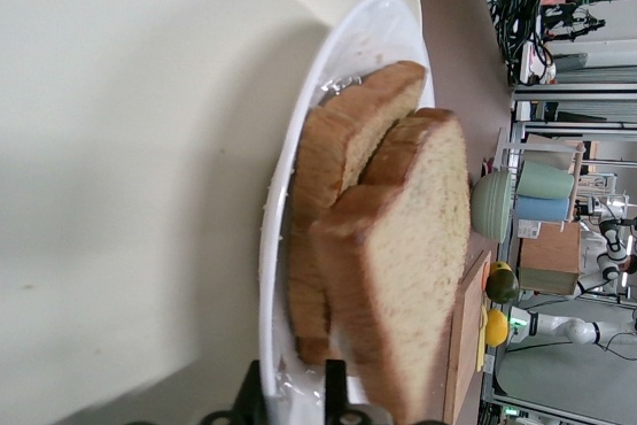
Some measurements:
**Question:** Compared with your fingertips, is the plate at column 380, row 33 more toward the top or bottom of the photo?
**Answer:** Top.

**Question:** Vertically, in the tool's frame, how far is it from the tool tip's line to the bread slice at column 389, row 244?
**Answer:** Up by 53 millimeters.

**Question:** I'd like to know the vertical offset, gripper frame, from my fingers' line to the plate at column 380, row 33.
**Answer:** Up by 142 millimeters.

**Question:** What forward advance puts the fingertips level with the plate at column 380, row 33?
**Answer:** 51 millimeters.

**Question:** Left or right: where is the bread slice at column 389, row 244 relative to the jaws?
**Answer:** Right.

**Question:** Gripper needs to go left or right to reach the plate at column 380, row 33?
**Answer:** Right.

